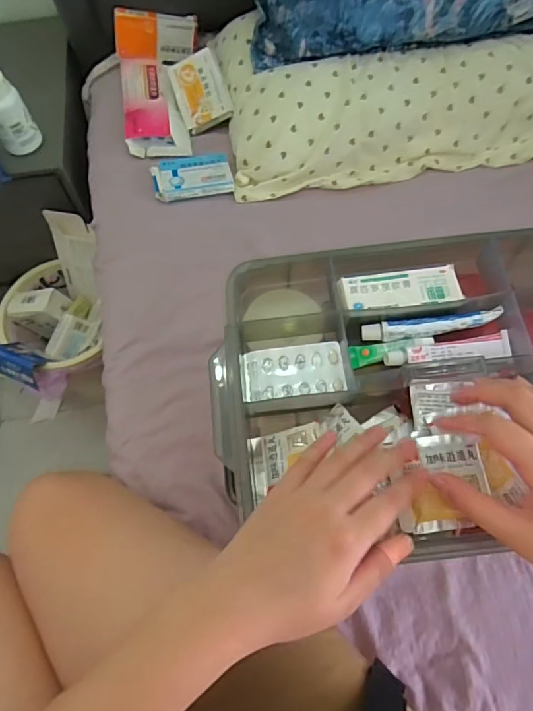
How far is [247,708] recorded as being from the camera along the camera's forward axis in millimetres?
369

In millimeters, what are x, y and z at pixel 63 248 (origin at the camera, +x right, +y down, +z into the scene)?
(-352, -186, 839)

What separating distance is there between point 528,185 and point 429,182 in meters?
0.145

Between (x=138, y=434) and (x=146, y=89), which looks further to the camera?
(x=146, y=89)

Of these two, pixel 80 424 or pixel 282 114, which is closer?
pixel 282 114

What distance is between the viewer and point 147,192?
2.284 feet

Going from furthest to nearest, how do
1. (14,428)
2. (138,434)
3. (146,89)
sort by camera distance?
1. (14,428)
2. (146,89)
3. (138,434)

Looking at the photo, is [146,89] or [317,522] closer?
[317,522]

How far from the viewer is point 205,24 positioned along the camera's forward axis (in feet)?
2.532

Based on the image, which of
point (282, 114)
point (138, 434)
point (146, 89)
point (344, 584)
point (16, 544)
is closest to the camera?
point (344, 584)

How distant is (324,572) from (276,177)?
569mm

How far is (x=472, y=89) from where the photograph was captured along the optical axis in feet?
2.339

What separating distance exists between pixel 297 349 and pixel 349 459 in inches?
5.03

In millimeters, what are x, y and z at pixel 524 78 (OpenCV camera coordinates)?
(373, -401, 699)

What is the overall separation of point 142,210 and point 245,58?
0.275 meters

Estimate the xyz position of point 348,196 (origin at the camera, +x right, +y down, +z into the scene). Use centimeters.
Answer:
(12.0, -23.2, 70.8)

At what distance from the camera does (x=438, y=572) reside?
0.508 meters

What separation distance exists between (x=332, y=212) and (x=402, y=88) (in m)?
0.204

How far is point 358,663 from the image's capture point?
0.405m

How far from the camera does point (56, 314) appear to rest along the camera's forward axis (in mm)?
845

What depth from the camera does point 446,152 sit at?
2.377 ft

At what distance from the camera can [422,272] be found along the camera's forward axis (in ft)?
1.429

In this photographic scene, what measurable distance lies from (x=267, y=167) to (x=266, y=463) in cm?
47.2
